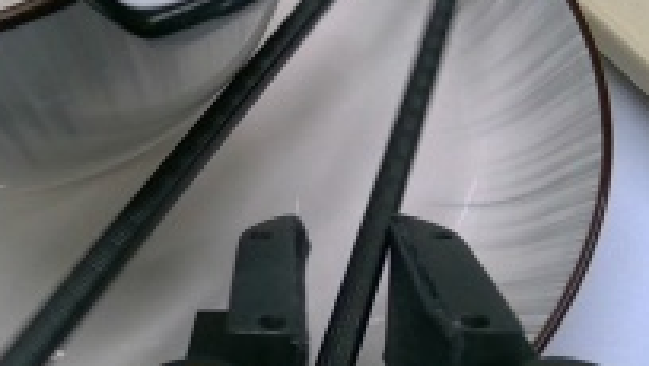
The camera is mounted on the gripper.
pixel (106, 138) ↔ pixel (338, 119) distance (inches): 2.5
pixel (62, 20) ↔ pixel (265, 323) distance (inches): 1.7
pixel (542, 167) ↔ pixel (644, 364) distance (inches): 1.7
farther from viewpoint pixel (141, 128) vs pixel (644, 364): pixel (644, 364)
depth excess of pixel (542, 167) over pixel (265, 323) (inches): 2.3
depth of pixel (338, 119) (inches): 6.2
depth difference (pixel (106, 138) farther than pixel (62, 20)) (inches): 1.0
